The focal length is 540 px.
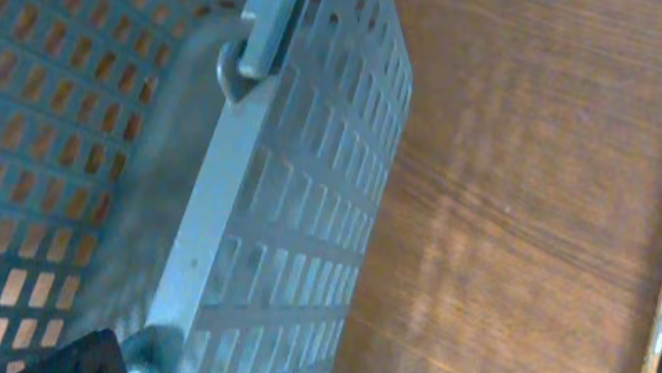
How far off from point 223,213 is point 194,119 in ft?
1.142

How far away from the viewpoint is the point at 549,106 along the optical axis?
0.411m

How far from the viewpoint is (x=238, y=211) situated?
16.5 centimetres

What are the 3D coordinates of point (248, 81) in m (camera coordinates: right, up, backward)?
(-0.025, 0.033, -0.172)

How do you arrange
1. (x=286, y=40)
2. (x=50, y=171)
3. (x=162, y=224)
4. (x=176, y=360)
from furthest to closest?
1. (x=162, y=224)
2. (x=50, y=171)
3. (x=286, y=40)
4. (x=176, y=360)

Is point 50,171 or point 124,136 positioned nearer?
point 50,171

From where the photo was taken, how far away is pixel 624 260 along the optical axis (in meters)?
0.365

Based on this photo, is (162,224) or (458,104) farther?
(162,224)

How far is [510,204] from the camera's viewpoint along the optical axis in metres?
0.404

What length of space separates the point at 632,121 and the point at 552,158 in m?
0.066

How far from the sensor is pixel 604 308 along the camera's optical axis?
36.2 centimetres

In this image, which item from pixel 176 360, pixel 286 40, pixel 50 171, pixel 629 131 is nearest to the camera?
pixel 176 360

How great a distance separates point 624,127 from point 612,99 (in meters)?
0.025

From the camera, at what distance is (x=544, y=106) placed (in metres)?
0.412

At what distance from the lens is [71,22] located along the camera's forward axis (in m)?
0.400

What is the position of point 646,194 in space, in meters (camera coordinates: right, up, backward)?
(0.228, -0.006, -0.368)

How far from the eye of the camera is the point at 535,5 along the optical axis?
0.435m

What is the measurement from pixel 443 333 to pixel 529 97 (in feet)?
0.643

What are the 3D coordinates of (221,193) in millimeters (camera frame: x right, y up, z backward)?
(-31, -2, -161)

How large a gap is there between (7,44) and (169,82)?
14.8 centimetres

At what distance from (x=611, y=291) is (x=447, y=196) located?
0.453 ft

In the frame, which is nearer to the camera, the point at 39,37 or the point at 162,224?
the point at 39,37

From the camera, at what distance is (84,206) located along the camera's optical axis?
1.535 ft
